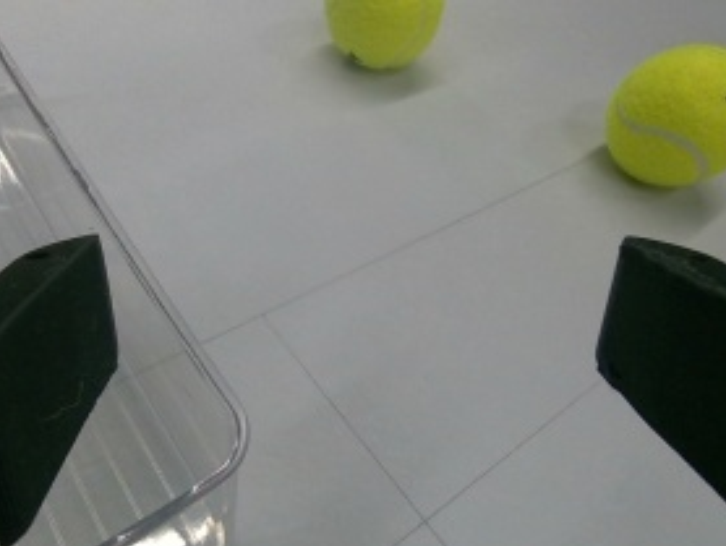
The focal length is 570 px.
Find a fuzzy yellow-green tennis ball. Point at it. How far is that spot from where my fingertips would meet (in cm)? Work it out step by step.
Where the fingertips would meet: at (346, 289), depth: about 10.8 cm
Fuzzy yellow-green tennis ball: at (688, 105), depth: about 25.2 cm
Ahead = object depth - fingertip depth = 25.2 - 10.8 = 14.4 cm
Right of the fingertips: about 16.0 cm
Down from the fingertips: about -8.9 cm
Total distance = sqrt(ahead^2 + right^2 + down^2) = sqrt(14.4^2 + 16.0^2 + (-8.9)^2) = 23.3 cm
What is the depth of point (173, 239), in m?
0.229
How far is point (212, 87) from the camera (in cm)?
30.1
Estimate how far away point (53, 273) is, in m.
0.079
